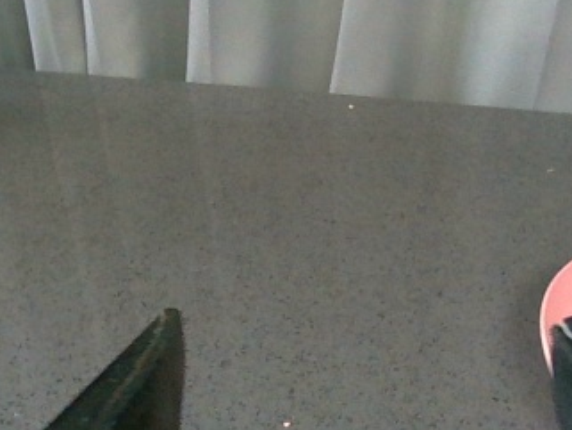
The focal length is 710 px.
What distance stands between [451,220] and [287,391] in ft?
0.692

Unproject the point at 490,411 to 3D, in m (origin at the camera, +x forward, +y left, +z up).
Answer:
(0.390, -0.112, -0.107)

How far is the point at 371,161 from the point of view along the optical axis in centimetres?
62.3

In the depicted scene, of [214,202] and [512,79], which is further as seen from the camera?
[512,79]

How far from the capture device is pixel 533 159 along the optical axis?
24.58 inches

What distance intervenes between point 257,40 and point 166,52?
11.4cm

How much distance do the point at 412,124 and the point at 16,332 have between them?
1.343ft

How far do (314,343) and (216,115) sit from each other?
331 mm

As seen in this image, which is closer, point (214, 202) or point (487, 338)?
point (487, 338)

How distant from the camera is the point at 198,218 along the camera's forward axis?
54.9 centimetres

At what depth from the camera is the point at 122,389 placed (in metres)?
0.082

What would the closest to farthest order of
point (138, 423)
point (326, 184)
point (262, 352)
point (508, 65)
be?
1. point (138, 423)
2. point (262, 352)
3. point (326, 184)
4. point (508, 65)

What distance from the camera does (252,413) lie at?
1.279 feet

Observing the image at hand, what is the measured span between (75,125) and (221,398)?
379 mm

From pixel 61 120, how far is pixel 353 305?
0.381 m

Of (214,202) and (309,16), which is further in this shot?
(309,16)

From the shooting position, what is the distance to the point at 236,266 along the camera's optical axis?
0.499m

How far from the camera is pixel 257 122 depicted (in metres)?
0.689

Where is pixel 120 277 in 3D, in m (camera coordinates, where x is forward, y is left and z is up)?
(0.488, 0.113, -0.042)

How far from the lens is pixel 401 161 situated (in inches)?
24.49

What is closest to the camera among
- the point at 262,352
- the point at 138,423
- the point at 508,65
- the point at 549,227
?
the point at 138,423

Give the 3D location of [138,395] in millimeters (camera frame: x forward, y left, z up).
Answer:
(81, 17, -20)

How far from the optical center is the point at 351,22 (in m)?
0.692
